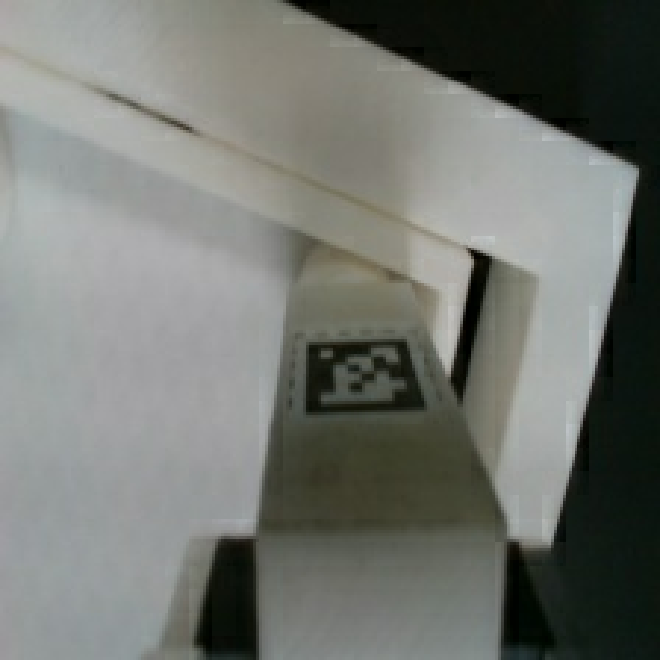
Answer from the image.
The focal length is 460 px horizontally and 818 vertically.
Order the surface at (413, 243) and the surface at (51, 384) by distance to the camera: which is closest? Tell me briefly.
The surface at (413, 243) is in front.

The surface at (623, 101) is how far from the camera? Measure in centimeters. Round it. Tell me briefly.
Roughly 14cm from the viewpoint.

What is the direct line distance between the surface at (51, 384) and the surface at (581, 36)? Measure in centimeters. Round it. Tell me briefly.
Close to 17cm.

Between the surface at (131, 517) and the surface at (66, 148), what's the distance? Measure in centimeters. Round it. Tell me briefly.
7cm

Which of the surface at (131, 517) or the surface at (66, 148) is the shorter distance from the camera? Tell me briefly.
The surface at (66, 148) sits closer.

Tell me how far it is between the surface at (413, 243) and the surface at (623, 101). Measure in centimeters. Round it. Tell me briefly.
About 7cm apart.

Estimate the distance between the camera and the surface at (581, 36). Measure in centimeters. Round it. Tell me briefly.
It's roughly 13cm from the lens.

